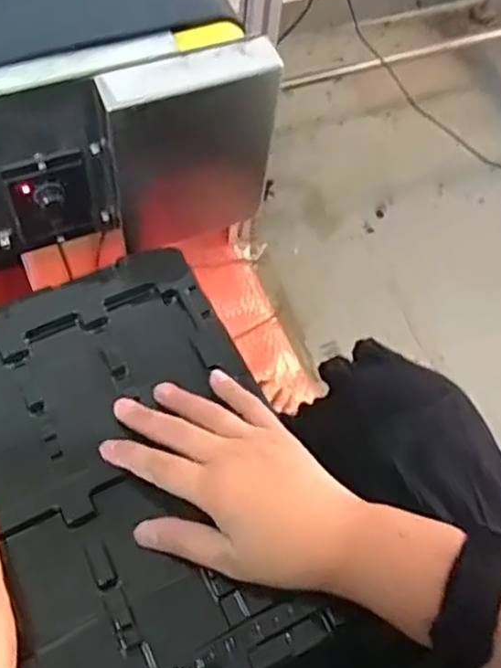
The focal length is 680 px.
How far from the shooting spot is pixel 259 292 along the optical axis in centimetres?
123.7

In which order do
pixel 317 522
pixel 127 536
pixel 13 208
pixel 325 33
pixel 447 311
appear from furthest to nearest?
pixel 325 33, pixel 447 311, pixel 13 208, pixel 127 536, pixel 317 522

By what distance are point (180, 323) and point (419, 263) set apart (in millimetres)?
953

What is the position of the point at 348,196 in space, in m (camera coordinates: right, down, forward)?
(0.198, -0.283, 1.391)

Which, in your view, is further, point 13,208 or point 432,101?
point 432,101

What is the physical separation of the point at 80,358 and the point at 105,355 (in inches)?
0.66

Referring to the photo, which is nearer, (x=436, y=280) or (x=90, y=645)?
(x=90, y=645)

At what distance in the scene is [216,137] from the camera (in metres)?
0.678

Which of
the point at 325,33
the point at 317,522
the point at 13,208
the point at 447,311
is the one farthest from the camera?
the point at 325,33

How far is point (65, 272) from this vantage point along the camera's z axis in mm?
878

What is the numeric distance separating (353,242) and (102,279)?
91.3cm

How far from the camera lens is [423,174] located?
1.453 metres

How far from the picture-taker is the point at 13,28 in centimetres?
67.3

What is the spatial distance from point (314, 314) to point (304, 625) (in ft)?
2.922

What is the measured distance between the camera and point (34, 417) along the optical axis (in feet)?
1.454

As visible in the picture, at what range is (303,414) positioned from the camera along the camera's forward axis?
0.601 meters

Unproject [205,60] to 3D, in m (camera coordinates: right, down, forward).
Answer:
(-0.030, -0.183, 0.443)

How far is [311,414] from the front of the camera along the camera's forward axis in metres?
0.596

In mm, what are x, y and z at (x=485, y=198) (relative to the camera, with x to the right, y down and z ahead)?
(489, -286, 1449)

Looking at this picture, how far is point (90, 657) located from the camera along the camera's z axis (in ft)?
1.251

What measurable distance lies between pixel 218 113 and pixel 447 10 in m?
1.301

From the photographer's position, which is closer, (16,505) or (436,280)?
(16,505)
